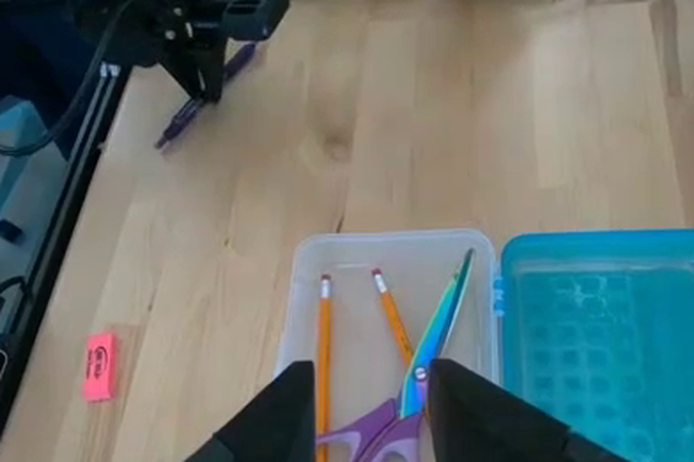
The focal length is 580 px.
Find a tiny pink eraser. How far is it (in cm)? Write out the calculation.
Location: (103, 342)
Edges: (97, 401), (102, 332)
Apparent size = √((102 − 97)² + (401 − 332)²) = 69 px
Actual size ≈ 5.1 cm
Distance = focal length × actual size / apparent size = 580 × 5.1 / 69 = 42.9 cm
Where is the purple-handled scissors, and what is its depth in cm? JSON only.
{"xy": [383, 434], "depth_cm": 34.7}
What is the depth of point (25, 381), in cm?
43.1
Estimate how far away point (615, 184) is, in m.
0.41
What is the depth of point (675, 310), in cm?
35.6
